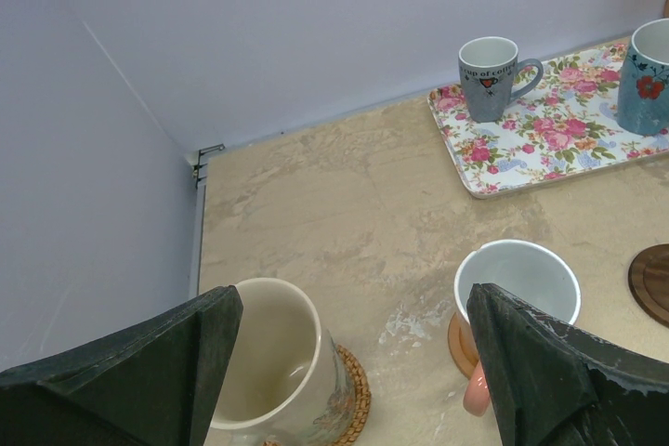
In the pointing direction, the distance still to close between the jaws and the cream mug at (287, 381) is 5 cm.
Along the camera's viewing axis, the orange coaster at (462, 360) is 35 cm out.
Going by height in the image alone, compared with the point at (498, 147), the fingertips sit lower.
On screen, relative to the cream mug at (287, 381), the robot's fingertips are higher.
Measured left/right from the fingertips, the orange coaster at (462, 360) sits 8 cm right.
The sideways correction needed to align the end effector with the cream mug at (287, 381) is 7 cm left.
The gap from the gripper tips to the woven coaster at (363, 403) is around 23 cm.
